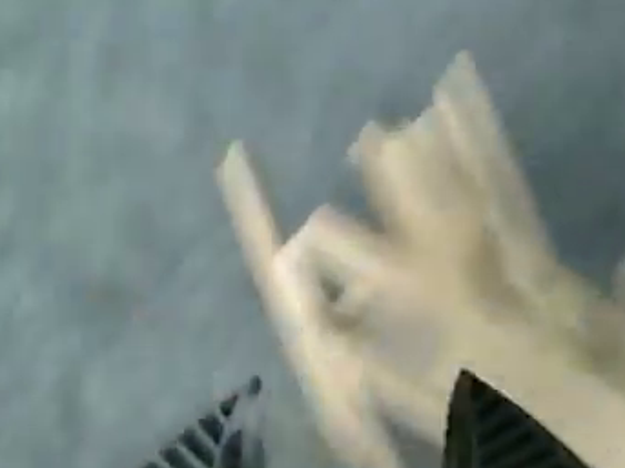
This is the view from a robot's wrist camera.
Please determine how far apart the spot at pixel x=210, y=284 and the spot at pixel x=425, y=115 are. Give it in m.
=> 0.08 metres
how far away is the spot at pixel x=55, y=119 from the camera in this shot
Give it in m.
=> 0.22 metres
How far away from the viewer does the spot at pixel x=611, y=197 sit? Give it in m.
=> 0.25 metres
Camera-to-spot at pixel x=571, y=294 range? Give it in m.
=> 0.24 metres
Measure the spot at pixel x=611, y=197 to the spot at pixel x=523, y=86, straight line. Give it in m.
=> 0.04 metres
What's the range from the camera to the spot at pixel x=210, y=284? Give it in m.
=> 0.23 metres
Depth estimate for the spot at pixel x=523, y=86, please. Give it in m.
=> 0.24 metres
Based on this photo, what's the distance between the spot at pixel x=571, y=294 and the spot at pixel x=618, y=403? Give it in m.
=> 0.04 metres
